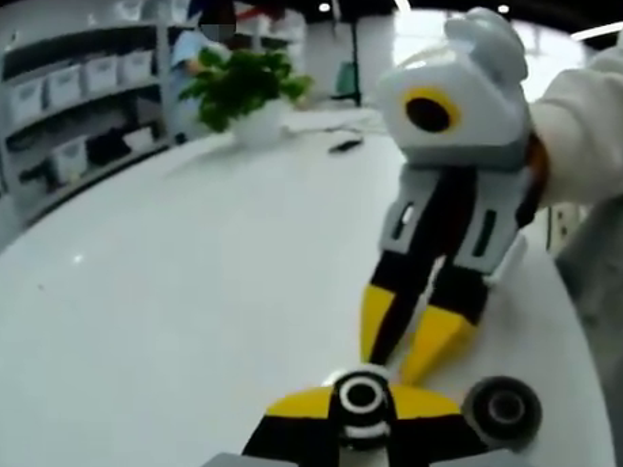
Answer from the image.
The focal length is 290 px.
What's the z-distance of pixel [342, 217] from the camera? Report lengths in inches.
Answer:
It's roughly 12.7 inches from the lens.
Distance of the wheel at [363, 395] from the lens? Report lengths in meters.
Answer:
About 0.115 meters from the camera.
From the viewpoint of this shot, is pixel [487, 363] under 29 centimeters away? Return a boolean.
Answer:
true
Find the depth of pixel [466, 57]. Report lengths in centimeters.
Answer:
About 9.8 centimeters from the camera.
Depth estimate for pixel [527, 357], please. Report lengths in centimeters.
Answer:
Pixel [527, 357] sits about 12.7 centimeters away.
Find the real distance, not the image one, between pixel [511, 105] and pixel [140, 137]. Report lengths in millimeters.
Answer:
Roughly 2697 millimeters in a straight line.
